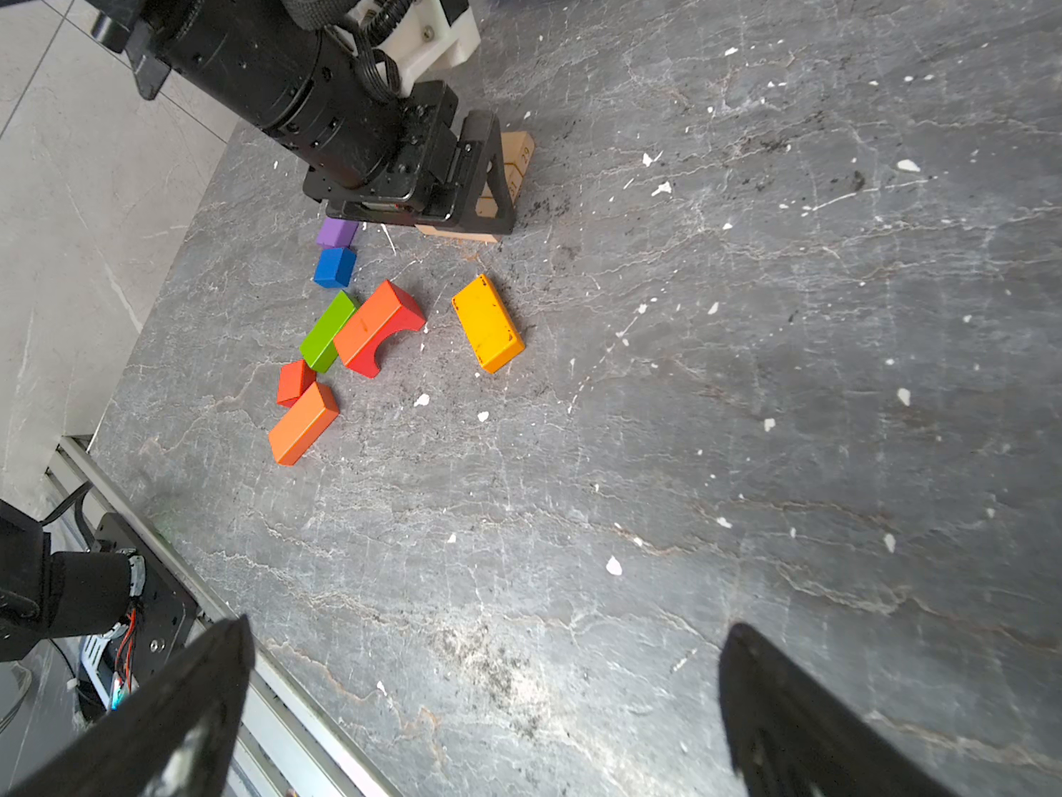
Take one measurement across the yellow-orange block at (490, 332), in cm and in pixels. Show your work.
Real size ≈ 5.9 cm
Opposite edges: (466, 286), (506, 362)
Apparent size = sqrt((506 - 466)^2 + (362 - 286)^2) = 86 px
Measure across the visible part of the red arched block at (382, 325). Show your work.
Real size ≈ 6.6 cm
Opposite edges: (345, 365), (410, 296)
Apparent size = sqrt((410 - 345)^2 + (365 - 296)^2) = 95 px
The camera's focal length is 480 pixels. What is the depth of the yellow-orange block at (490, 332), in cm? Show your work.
Distance from the camera = focal length * real size / apparent size = 480 * 5.9 / 86 = 32.9 cm
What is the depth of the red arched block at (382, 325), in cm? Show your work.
Distance from the camera = focal length * real size / apparent size = 480 * 6.6 / 95 = 33.3 cm
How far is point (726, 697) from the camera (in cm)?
9.2
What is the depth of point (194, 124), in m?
0.68
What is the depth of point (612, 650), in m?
0.23
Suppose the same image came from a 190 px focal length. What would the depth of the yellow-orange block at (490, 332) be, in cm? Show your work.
Distance from the camera = focal length * real size / apparent size = 190 * 5.9 / 86 = 13.0 cm
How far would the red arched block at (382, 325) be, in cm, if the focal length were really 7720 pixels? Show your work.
Distance from the camera = focal length * real size / apparent size = 7720 * 6.6 / 95 = 536.3 cm
